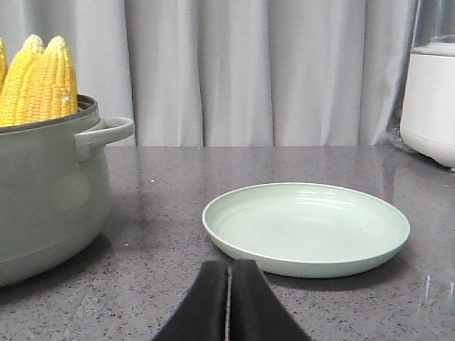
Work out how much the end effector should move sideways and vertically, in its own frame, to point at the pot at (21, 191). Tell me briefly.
Shift 15.3 cm to the left and 6.1 cm down.
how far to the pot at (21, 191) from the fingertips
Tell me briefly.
I'd put it at 27.5 cm.
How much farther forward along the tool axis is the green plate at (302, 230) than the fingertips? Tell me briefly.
32.2 cm or so.
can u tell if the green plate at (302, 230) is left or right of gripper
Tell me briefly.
I'd say right.
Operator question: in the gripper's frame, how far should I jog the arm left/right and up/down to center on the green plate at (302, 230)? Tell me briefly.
You'd move 7.6 cm to the right and 14.7 cm down.
